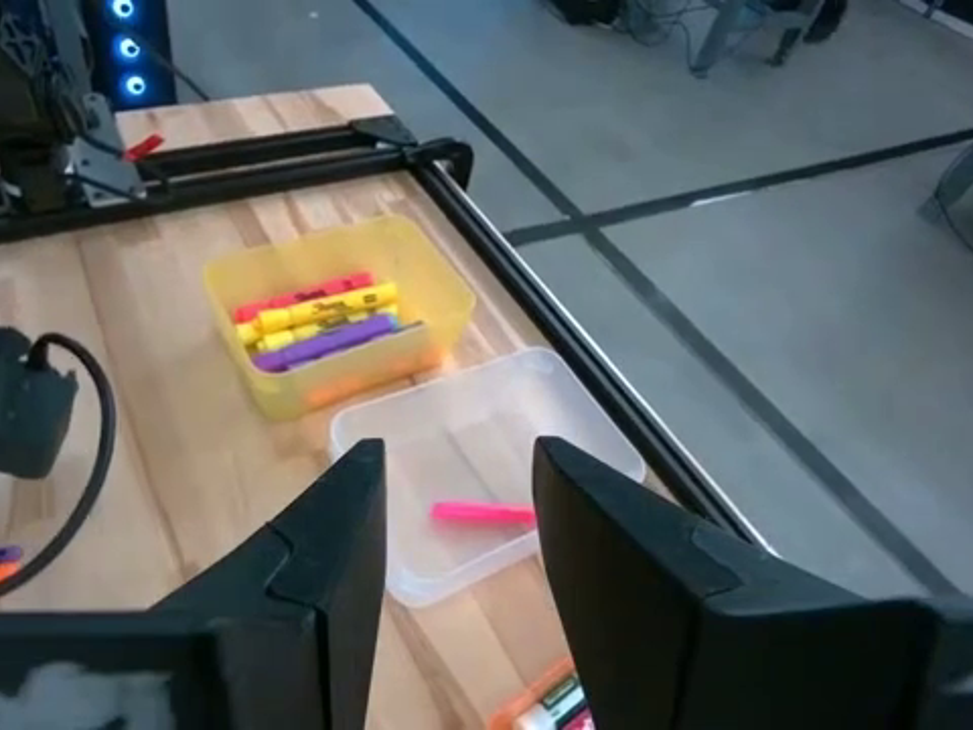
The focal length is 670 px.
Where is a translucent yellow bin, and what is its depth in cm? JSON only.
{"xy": [380, 246], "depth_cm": 59.5}
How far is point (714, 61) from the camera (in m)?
3.305
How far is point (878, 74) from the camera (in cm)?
350.9
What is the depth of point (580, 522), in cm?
9.1
